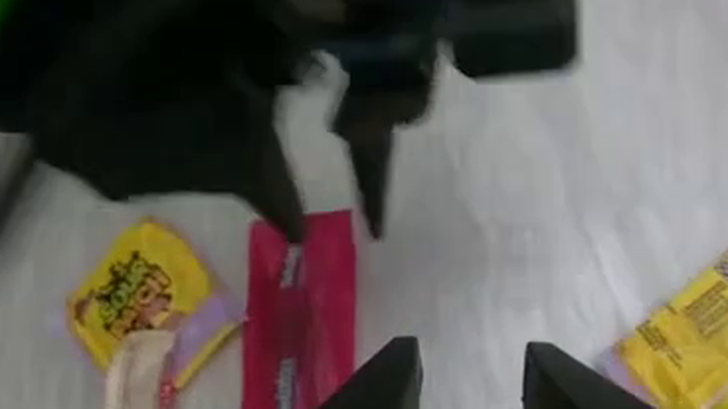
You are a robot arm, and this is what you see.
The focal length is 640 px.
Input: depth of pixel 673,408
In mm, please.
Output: I'd estimate 233 millimetres.
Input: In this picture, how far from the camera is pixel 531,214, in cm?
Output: 28.8 centimetres or so.
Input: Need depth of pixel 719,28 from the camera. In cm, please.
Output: About 30.0 centimetres from the camera.
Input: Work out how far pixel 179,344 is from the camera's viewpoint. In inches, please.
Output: Estimated at 11.6 inches.
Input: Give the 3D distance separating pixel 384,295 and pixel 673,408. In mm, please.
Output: 129 millimetres
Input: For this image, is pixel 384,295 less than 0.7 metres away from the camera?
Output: Yes.
